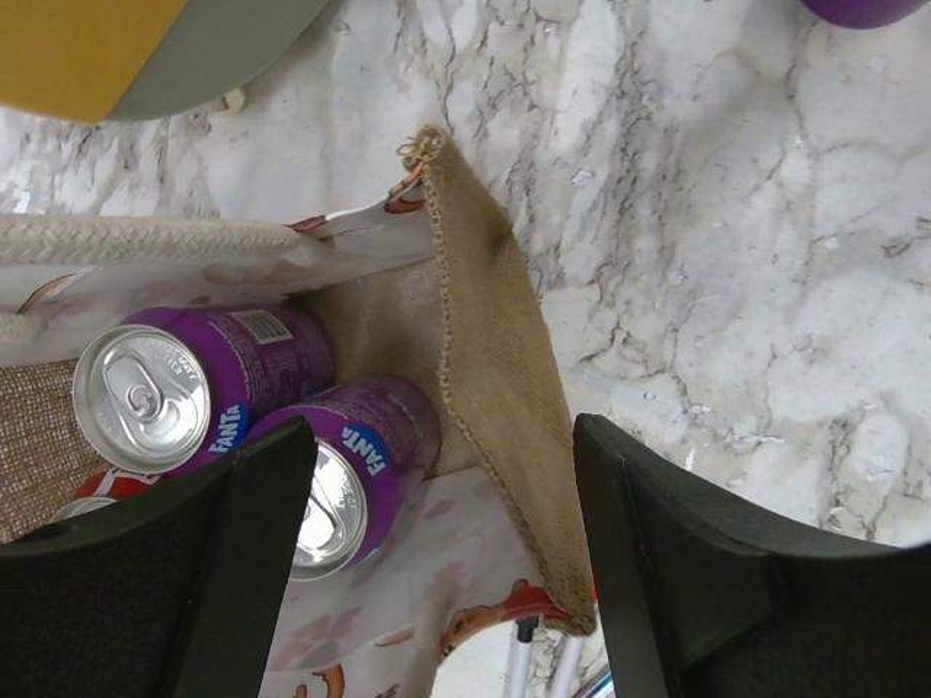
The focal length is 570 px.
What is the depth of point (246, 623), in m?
0.106
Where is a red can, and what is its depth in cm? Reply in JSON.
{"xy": [114, 483], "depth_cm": 21.5}
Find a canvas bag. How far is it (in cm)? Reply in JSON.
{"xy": [425, 297], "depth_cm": 29.9}
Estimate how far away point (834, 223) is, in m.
0.270
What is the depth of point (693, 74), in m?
0.271
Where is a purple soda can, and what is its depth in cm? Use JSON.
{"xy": [172, 386], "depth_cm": 20.0}
